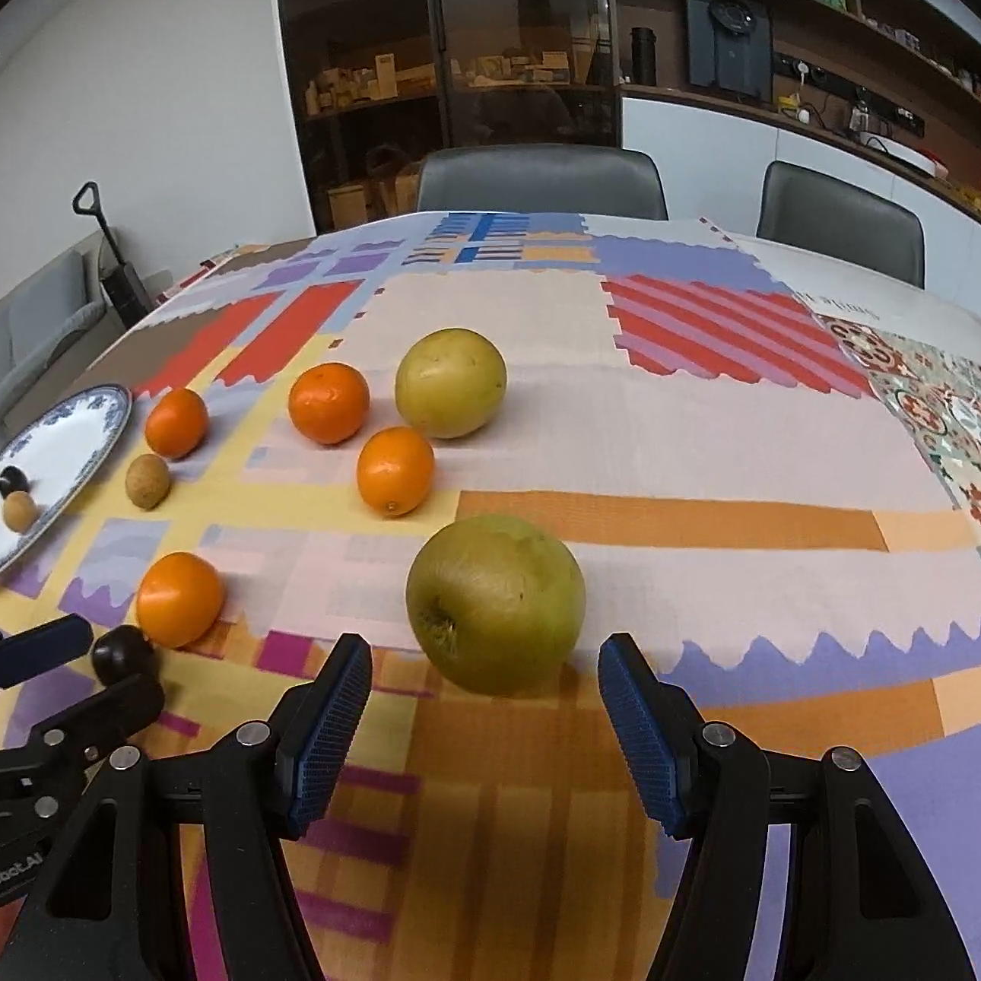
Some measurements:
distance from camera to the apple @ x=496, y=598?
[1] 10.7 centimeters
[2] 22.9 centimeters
1
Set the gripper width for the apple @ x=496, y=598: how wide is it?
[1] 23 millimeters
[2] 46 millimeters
2
